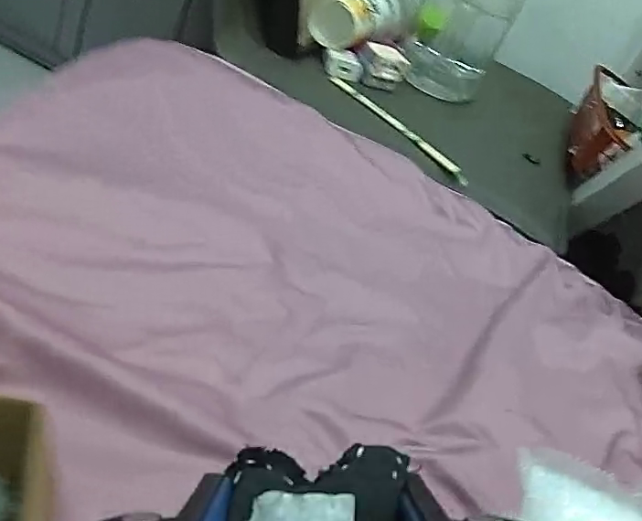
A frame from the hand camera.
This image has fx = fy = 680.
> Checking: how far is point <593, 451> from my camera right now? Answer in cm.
44.8 centimetres
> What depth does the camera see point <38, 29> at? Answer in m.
1.282 metres
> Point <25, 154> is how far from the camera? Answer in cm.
44.0 centimetres
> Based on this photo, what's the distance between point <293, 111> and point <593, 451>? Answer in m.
0.370 metres
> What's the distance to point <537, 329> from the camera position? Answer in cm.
51.4 centimetres
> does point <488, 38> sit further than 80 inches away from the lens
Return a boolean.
false
